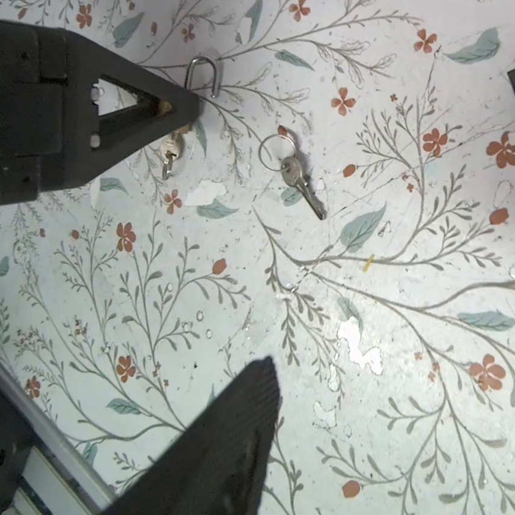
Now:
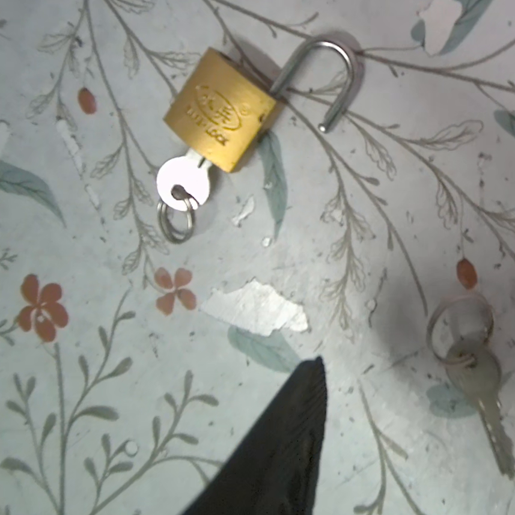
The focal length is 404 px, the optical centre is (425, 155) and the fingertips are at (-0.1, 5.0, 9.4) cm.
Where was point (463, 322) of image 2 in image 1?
[286, 154]
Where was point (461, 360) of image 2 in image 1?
[285, 168]
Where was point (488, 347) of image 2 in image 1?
[297, 159]
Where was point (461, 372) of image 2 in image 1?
[286, 175]
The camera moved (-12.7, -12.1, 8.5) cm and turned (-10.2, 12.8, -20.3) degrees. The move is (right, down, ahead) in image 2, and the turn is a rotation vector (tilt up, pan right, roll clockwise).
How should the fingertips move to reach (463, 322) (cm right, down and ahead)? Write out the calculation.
Match in image 1: (286, 154)
Lens distortion: small
Corrected for the turn = (286, 154) rotated by (10.2, -12.8, 20.3) degrees = (195, 5)
Shift in y = 5 − 322 = -317 px
Pixels from centre = 5 − 155 = -150 px
Depth = (focal length × move down − pixels from centre × move ahead) / shift = (404 × (-12.1) − (-150) × 8.5) / (-317) = (-4888.4 − (-1275)) / (-317) = -3613.4 / (-317) = 11.4 cm
Right of the camera ≈ 1.1 cm
Down from the camera ≈ 4.4 cm
Offset = (right, down, depth) − fingertips = (1.1, 4.4, 11.4) − (-0.1, 5.0, 9.4) = (1.2, -0.6, 2.0) cm
Between the fingers? no
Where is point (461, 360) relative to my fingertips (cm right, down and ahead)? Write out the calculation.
Match in image 1: (285, 168)
Lens distortion: small
Corrected for the turn = (285, 168) rotated by (10.2, -12.8, 20.3) degrees = (189, 20)
Shift in y = 20 − 360 = -340 px
Pixels from centre = 20 − 155 = -135 px
Depth = (focal length × move down − pixels from centre × move ahead) / shift = (404 × (-12.1) − (-135) × 8.5) / (-340) = (-4888.4 − (-1147.5)) / (-340) = -3740.9 / (-340) = 11.0 cm
Right of the camera ≈ 1.0 cm
Down from the camera ≈ 5.2 cm
Offset = (right, down, depth) − fingertips = (1.0, 5.2, 11.0) − (-0.1, 5.0, 9.4) = (1.1, 0.2, 1.6) cm
Between the fingers? maybe
